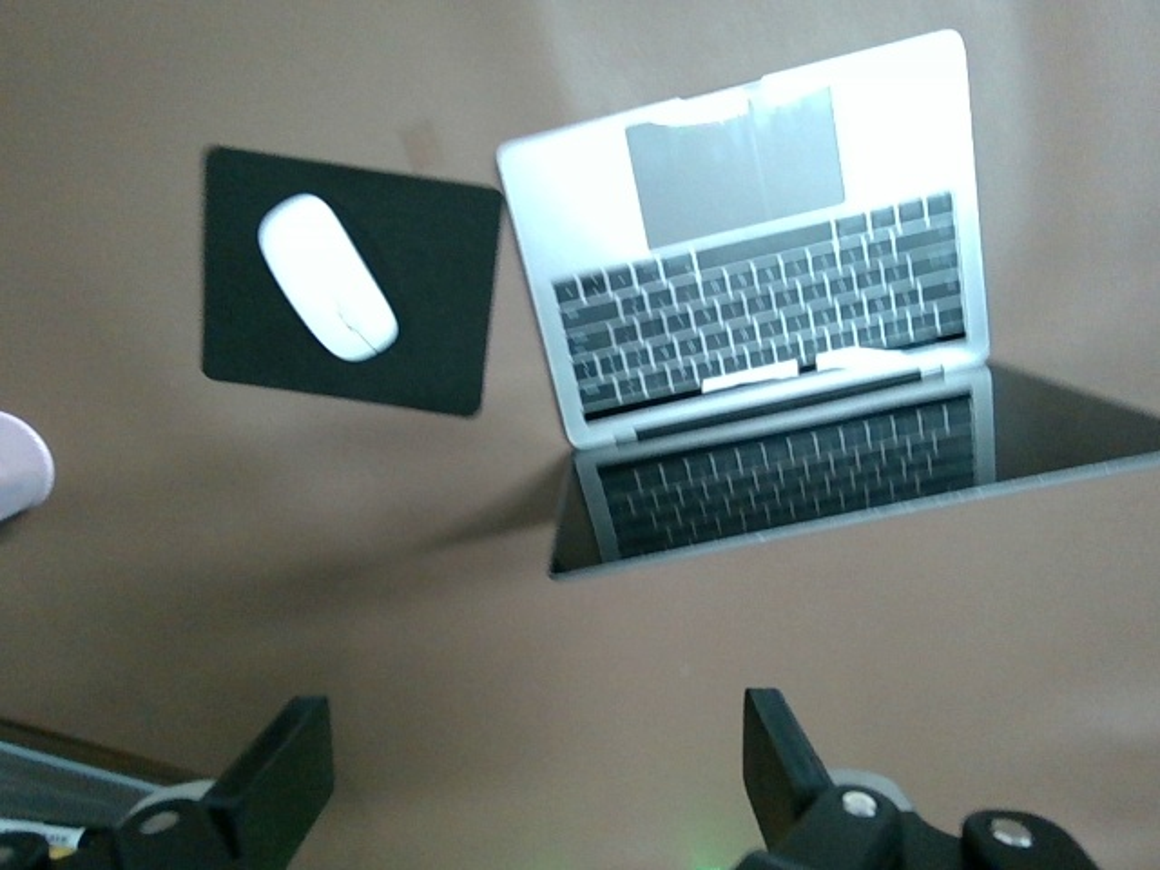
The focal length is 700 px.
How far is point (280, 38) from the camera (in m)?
0.451
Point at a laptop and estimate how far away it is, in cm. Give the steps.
Pixel: (747, 252)
Opposite edges: (536, 309), (975, 199)
Size in pixels = sqrt((975 - 536)^2 + (309 - 199)^2) = 453 px
Physical size ≈ 30.2 cm
Depth = focal length * physical size / size in pixels = 700 * 30.2 / 453 = 46.7 cm
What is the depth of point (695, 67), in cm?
45.0
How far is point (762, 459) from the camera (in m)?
0.478
